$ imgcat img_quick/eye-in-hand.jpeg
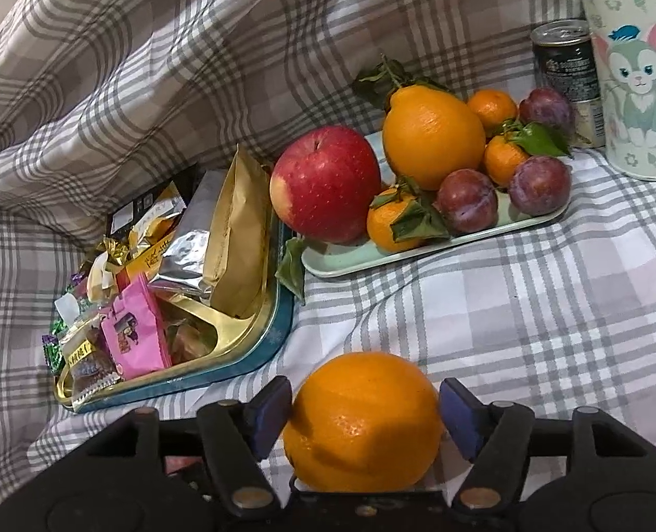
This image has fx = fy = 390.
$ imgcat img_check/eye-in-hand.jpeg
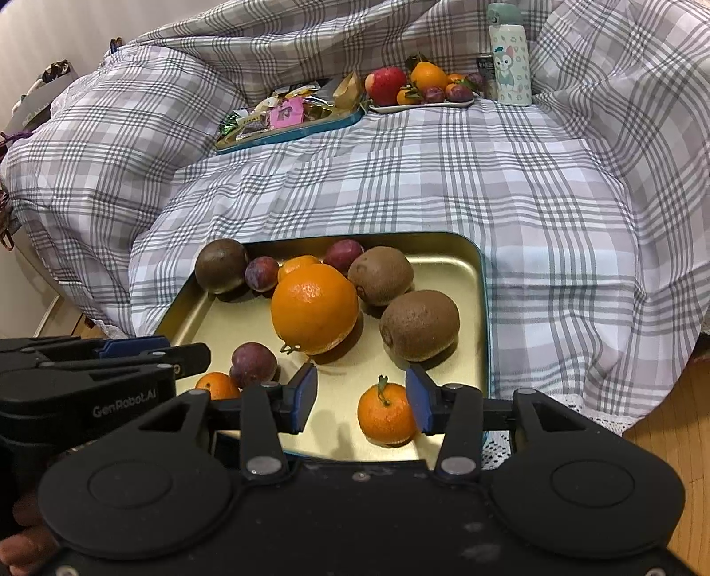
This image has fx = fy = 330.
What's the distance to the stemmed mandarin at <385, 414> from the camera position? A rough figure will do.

20 centimetres

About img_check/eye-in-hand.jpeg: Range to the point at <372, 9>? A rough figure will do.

46 centimetres

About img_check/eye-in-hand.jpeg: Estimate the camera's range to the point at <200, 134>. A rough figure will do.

57 centimetres

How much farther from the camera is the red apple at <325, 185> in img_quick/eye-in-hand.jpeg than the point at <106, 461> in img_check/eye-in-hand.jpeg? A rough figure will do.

19 centimetres

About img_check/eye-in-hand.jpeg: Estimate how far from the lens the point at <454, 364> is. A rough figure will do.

25 centimetres

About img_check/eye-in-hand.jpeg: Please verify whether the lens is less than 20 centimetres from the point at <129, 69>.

No

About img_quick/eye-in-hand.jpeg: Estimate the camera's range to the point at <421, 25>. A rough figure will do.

23 centimetres

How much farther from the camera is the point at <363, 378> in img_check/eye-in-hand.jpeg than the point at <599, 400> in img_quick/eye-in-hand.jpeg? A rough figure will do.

12 centimetres

